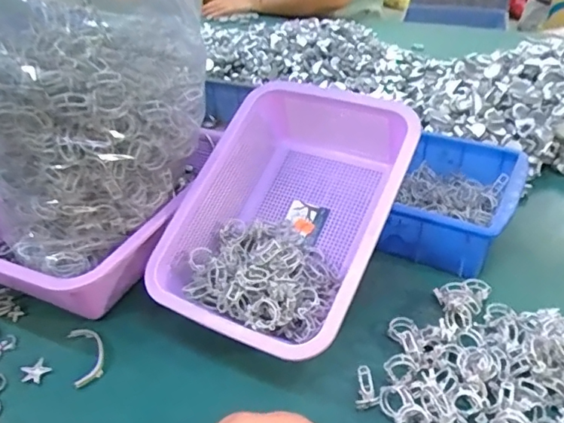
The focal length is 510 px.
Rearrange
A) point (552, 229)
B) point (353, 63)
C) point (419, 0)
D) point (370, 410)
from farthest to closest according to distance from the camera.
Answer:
point (419, 0) → point (353, 63) → point (552, 229) → point (370, 410)

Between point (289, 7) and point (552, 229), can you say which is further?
point (289, 7)

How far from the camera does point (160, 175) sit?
498 millimetres

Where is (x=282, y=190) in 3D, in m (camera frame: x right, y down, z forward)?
(0.000, -0.024, 0.568)

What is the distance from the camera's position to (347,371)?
1.455ft

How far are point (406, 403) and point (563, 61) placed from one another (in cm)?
65.0

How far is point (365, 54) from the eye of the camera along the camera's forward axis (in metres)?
0.933

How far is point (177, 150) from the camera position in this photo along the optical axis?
489 mm

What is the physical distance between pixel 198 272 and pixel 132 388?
11.5cm

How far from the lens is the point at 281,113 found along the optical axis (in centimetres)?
54.5

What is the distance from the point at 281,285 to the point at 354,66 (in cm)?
58.8

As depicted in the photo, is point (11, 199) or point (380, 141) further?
point (380, 141)

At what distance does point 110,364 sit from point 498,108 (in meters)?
0.609

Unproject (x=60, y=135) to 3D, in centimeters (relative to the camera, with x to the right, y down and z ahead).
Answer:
(-17.8, -6.1, 40.7)

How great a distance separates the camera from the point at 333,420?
40.8 cm

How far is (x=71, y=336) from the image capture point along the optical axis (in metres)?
0.480

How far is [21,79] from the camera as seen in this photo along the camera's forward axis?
1.236 feet

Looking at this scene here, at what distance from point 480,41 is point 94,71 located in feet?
3.486

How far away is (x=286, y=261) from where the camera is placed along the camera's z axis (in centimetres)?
44.6

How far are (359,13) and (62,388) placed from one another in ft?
3.591

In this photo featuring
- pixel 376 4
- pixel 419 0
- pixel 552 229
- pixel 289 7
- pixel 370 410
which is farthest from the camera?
pixel 419 0

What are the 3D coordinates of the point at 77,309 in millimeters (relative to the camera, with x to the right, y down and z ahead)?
(-195, 94, 483)

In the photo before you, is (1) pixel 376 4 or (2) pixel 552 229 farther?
(1) pixel 376 4
